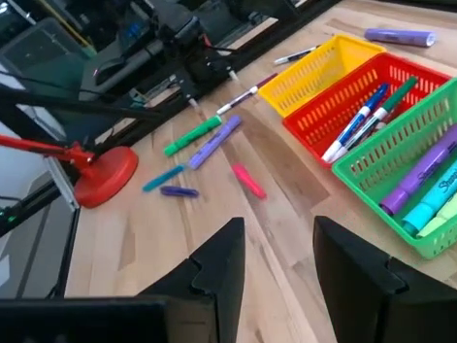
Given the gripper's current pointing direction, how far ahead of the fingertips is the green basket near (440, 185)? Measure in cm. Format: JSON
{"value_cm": 15.9}
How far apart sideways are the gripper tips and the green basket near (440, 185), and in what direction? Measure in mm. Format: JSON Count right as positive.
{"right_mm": 156}
